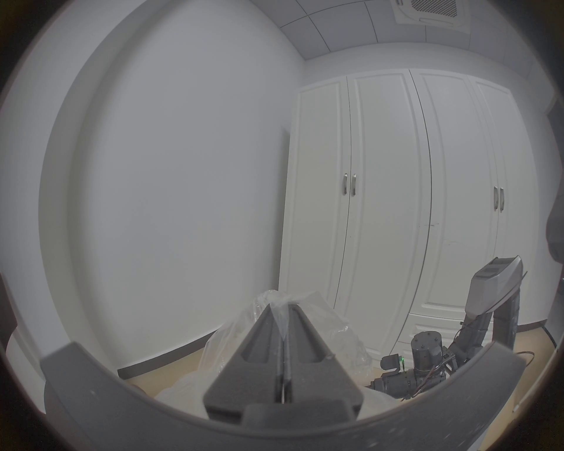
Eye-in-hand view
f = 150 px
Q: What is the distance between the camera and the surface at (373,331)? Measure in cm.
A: 65.3 cm
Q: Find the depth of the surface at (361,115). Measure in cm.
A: 65.5 cm
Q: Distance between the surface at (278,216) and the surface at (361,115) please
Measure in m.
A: 0.924 m
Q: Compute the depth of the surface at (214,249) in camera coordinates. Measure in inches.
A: 31.7 in
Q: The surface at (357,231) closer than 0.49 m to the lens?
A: no
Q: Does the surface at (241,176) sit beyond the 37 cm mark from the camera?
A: yes
